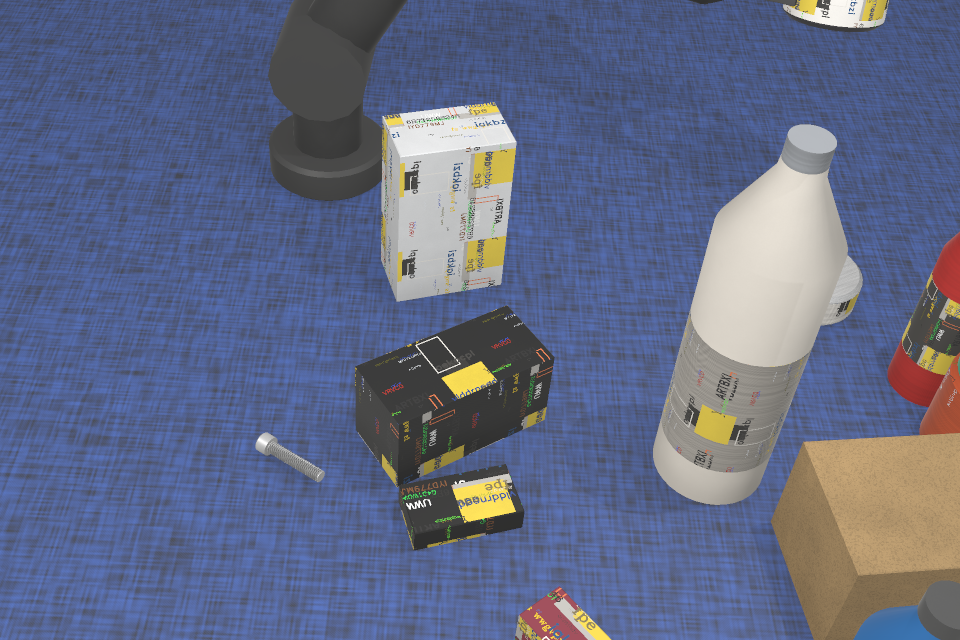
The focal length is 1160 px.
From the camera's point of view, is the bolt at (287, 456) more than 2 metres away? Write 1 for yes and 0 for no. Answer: 0
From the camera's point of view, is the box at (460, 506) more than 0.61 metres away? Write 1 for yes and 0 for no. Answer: 1
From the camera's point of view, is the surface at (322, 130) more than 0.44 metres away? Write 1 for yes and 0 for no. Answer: 1
